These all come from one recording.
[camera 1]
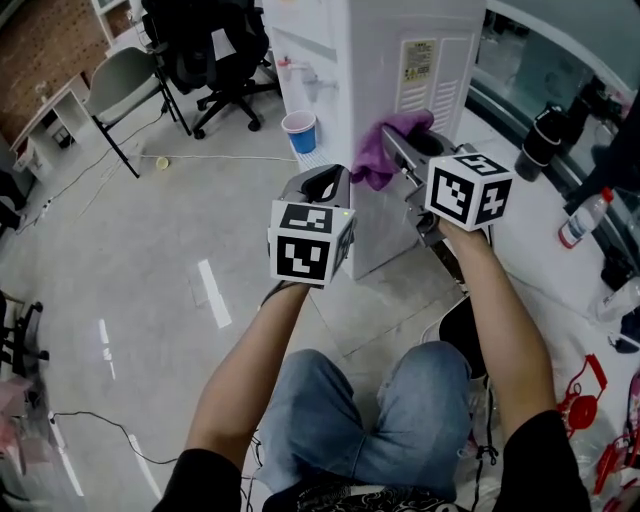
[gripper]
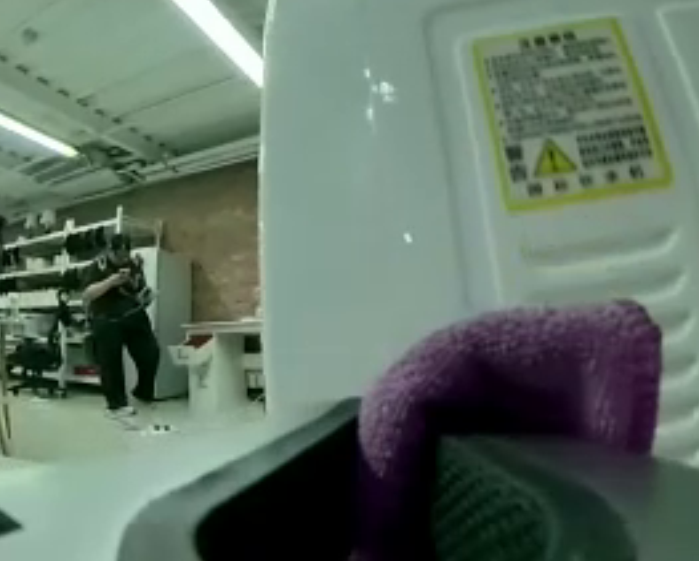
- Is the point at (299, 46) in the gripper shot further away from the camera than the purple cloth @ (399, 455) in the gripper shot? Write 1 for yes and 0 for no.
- 1
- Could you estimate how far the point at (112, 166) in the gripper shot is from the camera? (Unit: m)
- 4.33m
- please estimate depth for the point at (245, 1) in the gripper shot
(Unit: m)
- 2.37m
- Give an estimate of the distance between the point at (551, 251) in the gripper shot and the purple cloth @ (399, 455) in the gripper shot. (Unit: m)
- 0.07m
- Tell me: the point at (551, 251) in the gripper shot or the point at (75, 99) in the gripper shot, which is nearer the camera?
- the point at (551, 251) in the gripper shot
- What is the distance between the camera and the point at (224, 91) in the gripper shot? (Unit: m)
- 3.46m
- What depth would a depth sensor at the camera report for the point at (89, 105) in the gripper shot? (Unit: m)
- 3.43m
